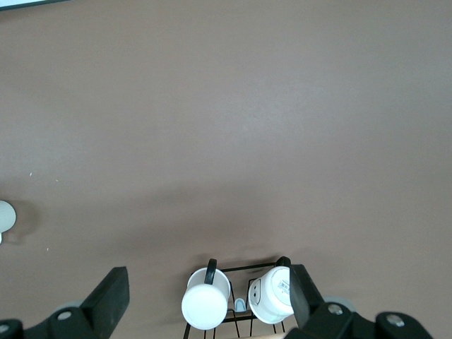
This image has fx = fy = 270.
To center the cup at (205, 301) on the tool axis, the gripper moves 28 mm to the left and 223 mm down.
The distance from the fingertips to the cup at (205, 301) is 391 mm.
